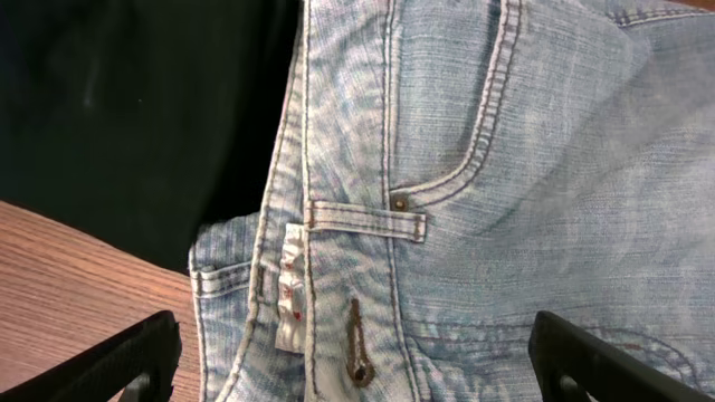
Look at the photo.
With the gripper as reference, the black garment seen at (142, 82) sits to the left.
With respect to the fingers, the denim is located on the right.
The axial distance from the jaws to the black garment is 9.3 centimeters.
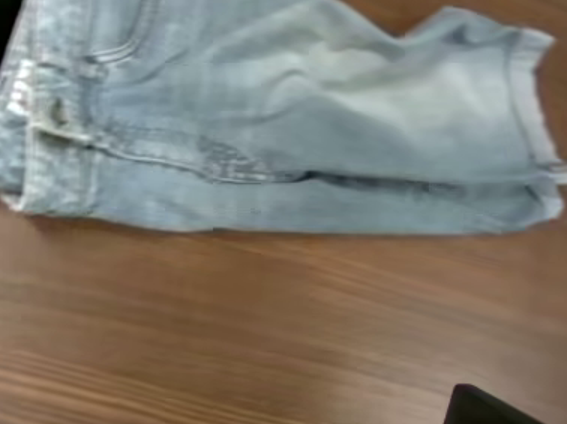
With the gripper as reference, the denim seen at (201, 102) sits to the left.
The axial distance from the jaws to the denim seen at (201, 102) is 33.0 centimeters.
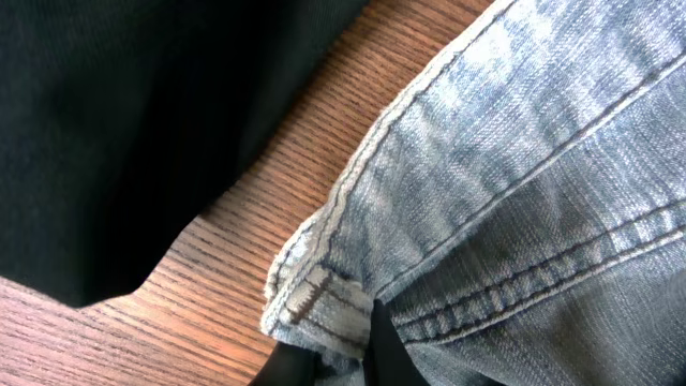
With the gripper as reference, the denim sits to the right.
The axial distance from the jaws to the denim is 1.3 centimeters.
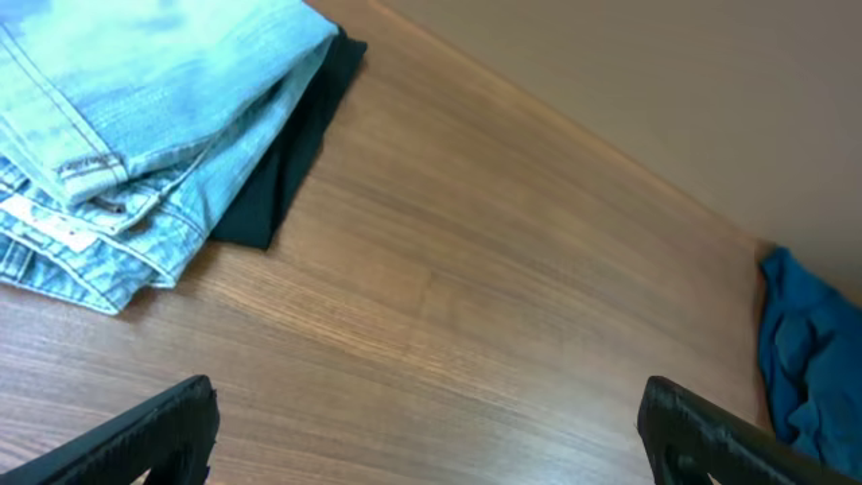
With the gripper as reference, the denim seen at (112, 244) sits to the left.
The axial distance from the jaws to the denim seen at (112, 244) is 18.0 centimeters.
